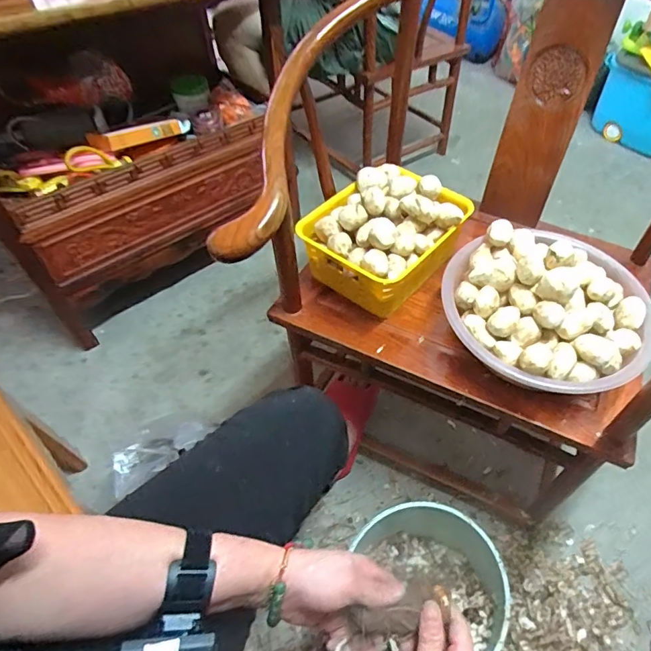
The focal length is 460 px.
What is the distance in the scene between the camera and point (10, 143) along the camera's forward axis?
1109 mm

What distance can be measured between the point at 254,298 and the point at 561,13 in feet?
3.065

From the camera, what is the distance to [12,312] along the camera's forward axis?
1.309 metres

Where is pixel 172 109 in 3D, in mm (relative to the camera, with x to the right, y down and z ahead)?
(-371, -541, 1206)

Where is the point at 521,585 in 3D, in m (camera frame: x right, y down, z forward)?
(0.368, 0.484, 0.810)

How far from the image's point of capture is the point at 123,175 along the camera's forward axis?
1040 millimetres

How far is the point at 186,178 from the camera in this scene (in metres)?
1.120

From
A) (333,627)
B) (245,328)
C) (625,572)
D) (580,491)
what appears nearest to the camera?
(333,627)

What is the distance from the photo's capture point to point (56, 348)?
1196 mm

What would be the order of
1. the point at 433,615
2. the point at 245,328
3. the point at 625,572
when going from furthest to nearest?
the point at 245,328
the point at 625,572
the point at 433,615

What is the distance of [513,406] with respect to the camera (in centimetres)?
62.4

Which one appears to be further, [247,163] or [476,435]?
[247,163]

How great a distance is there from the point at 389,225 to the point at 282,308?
0.698 feet

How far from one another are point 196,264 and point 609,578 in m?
1.188

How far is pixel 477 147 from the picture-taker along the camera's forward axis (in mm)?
1894

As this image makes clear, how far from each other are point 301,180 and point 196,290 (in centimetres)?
64.9

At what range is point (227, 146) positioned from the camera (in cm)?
114.1

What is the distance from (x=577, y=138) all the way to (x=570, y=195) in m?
0.382

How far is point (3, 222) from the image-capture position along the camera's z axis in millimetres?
975

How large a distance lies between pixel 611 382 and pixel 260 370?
79.0 cm

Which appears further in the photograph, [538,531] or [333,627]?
[538,531]

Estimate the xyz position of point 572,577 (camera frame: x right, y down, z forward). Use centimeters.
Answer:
(47.0, 47.7, 80.9)

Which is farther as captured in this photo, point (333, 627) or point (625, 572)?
point (625, 572)
